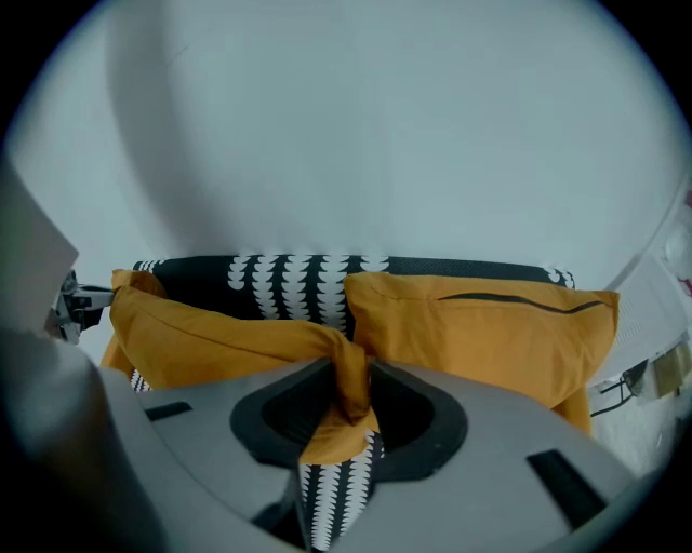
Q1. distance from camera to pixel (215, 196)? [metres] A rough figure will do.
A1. 0.21 metres

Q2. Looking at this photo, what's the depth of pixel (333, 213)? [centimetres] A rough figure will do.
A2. 23 centimetres

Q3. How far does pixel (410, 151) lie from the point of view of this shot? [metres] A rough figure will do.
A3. 0.15 metres

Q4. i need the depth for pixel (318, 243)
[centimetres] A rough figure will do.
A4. 27 centimetres

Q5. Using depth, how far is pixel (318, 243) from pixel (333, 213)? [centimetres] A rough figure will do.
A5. 6 centimetres

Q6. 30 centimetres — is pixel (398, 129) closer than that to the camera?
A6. Yes

